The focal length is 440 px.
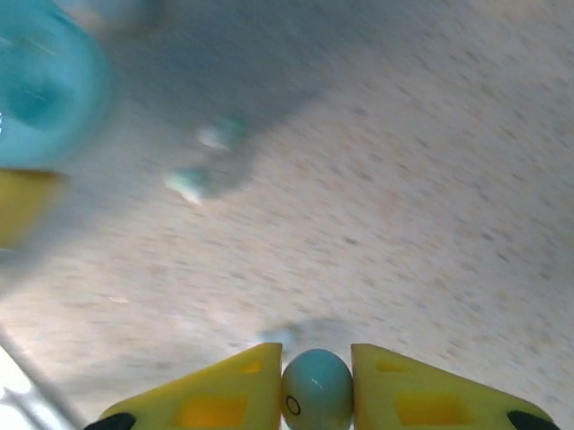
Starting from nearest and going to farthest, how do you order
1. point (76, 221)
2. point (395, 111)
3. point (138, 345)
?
point (395, 111), point (138, 345), point (76, 221)

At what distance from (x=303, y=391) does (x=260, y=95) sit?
8.59 inches

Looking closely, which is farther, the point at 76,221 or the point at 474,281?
the point at 76,221

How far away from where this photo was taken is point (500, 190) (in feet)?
0.718

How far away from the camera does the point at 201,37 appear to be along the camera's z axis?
29.4 centimetres

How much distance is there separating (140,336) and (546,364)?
0.228 m

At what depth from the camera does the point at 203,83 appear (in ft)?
0.948

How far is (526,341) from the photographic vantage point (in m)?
0.207

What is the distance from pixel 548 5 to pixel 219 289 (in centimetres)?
24.2

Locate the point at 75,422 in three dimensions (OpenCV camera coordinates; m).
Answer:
(-0.134, 0.132, 0.289)

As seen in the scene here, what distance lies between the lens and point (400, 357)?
3.23 inches

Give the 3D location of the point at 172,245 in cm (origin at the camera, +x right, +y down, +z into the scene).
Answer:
(-7.2, 1.9, 28.1)

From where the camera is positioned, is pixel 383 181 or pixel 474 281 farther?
pixel 383 181

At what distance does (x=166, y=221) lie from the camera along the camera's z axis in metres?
0.285

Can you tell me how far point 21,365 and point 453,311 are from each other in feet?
0.934

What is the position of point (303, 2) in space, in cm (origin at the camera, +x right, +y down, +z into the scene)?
(1.1, -13.3, 27.2)

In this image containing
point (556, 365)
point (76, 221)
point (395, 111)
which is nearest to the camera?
point (556, 365)

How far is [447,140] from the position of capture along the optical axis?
0.758 feet

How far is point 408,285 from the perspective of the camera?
9.02 inches

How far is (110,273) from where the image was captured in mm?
295

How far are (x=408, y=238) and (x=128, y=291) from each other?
17.9 centimetres

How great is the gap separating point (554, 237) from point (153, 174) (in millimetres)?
238

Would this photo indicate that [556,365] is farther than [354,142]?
No
